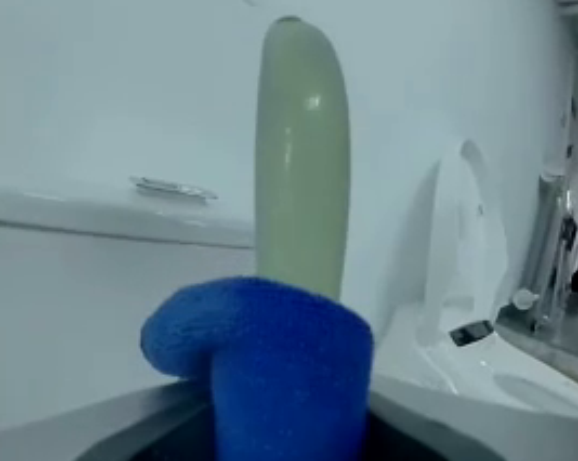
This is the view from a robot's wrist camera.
**Point <68, 124> — depth? No need to be exact. Spell it out.**
thirty-six centimetres

**Camera-to-point <475, 247> range? No need to be exact. Spell it out.**
ninety-six centimetres

**Hey, which is nearer the camera, point <239, 137> or point <159, 202>?**
point <159, 202>

**Distance of point <141, 288> from the lens? No need to be exact. Spell it out.**
twenty-six centimetres

**how far away is point <475, 247> from point <531, 7>
No need to be exact. Spell it out.**
one hundred forty-seven centimetres

**Camera-wise, point <531, 7> or point <444, 202>, which is closer?**
point <444, 202>

**Tell me the distance between point <159, 202> and point <239, 137>. No need to be exact. Spell it out.**
twenty-seven centimetres

**How far is point <141, 288> away from point <444, 202>? No need to be exact. Spell it out.**
seventy-three centimetres

